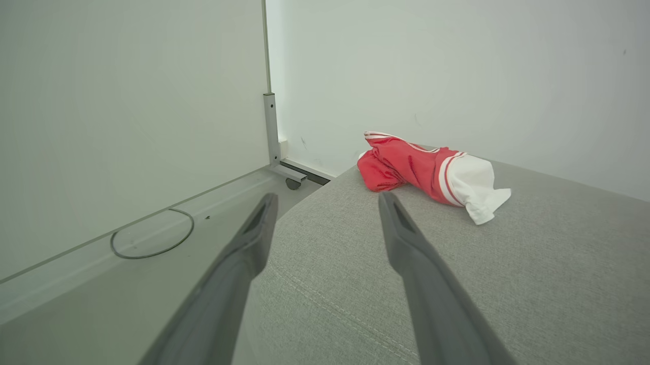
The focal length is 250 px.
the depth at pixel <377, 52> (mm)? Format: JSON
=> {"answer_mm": 745}
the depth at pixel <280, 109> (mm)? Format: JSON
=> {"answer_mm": 1051}
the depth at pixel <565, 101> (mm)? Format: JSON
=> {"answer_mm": 542}
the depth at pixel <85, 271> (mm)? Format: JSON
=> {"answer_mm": 634}
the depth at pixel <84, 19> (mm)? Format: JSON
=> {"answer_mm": 483}
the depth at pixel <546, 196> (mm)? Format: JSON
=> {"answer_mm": 363}
